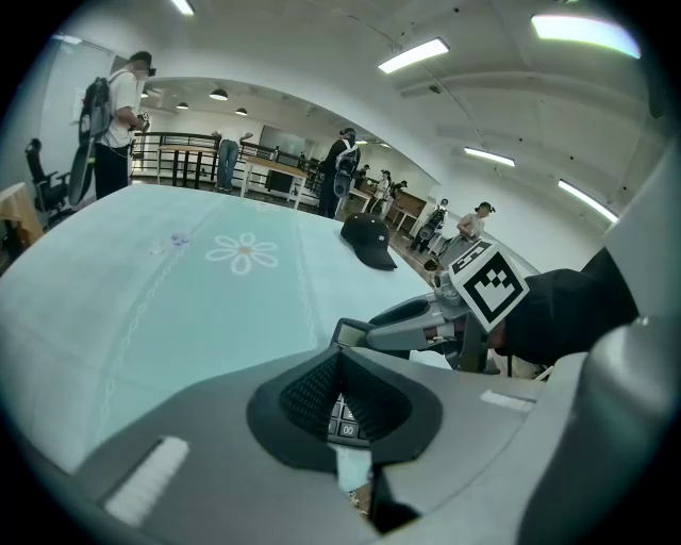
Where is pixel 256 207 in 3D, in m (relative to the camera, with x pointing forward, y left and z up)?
(0.537, 0.303, 0.231)

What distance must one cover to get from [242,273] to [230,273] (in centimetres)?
2.1

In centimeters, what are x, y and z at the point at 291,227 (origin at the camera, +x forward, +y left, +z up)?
(49.5, 15.3, 13.5)

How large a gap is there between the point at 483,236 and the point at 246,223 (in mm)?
5159

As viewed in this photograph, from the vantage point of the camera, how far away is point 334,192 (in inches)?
103.72

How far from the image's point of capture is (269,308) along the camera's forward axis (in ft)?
0.75

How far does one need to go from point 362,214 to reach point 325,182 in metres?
2.52

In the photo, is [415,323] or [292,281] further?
[292,281]

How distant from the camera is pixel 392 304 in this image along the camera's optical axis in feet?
1.17

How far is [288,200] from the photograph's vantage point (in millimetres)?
3210

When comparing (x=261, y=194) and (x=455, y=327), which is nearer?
(x=455, y=327)

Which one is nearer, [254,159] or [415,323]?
[415,323]

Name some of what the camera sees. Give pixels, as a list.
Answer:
- calculator (344, 417)

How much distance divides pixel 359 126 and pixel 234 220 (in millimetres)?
3883

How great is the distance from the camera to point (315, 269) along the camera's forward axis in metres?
0.36

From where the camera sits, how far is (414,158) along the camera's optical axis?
11.621 feet

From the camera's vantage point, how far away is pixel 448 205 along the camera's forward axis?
416.1 centimetres

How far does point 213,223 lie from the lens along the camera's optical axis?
0.35 metres
